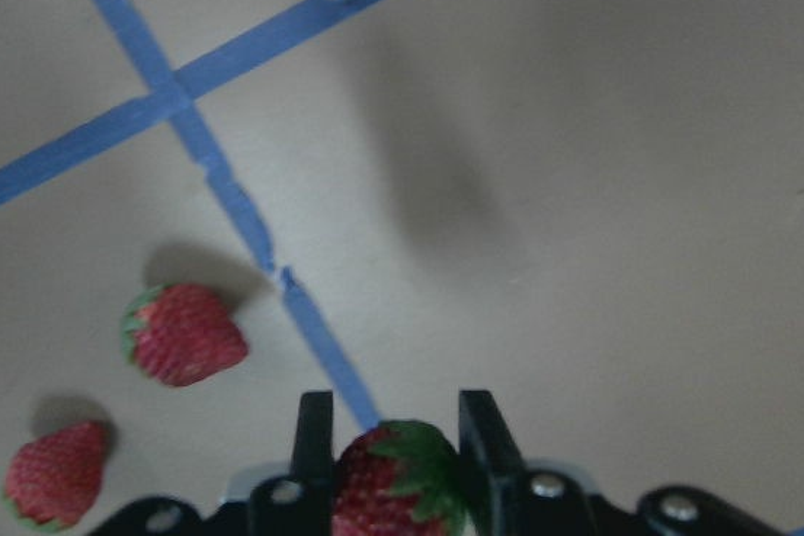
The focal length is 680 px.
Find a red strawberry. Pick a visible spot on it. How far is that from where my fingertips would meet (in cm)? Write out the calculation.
Where the fingertips would meet: pixel (396, 432), depth ≈ 16.0 cm
Red strawberry: pixel (183, 339), depth ≈ 19.5 cm
Forward = object depth − fingertip depth = 19.5 − 16.0 = 3.5 cm
Right of the fingertips ≈ -5.9 cm
Down from the fingertips ≈ -1.5 cm
Distance = √(forward² + right² + down²) = √(3.5² + (-5.9)² + (-1.5)²) = 7.0 cm
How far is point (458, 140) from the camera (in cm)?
19.8
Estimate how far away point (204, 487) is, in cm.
24.7
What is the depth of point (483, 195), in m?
0.203
